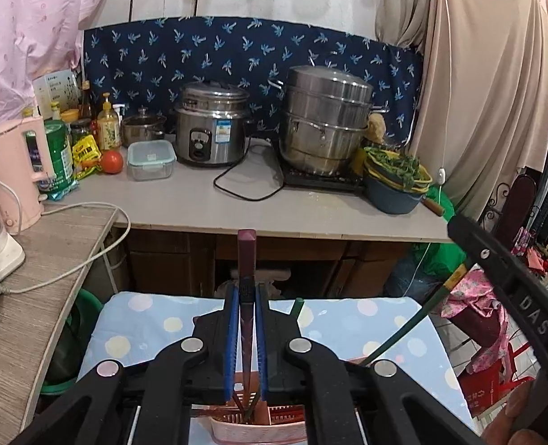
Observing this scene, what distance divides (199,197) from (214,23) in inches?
27.05

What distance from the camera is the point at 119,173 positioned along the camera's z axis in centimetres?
77.1

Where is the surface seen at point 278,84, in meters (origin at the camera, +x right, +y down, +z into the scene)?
(0.028, -0.528, 0.967)

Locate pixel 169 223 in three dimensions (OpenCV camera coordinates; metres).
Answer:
(-0.246, 0.002, 0.619)

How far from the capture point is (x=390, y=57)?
94.8 cm

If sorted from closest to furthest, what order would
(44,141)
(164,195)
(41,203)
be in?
(44,141)
(41,203)
(164,195)

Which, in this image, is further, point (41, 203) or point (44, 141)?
point (41, 203)

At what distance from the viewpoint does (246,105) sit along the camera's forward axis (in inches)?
33.20

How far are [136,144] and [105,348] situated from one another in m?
0.679

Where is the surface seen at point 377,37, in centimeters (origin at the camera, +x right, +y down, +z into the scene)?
(50.7, -85.6, 101.3)

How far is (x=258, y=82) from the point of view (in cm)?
99.7

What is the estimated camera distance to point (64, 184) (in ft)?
1.984

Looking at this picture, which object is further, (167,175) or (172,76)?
(172,76)

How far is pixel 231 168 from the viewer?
0.909 metres

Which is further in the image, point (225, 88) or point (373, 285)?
point (373, 285)

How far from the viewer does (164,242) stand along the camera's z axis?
790mm

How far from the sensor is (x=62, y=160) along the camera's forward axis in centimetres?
57.1

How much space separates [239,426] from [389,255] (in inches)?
34.66

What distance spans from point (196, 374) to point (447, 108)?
1.258 meters

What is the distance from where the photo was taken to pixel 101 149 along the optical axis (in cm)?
83.8

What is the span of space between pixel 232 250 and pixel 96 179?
1.599 feet

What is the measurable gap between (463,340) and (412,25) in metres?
1.754

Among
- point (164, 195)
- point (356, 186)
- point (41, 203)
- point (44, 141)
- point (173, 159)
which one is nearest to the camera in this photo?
point (44, 141)
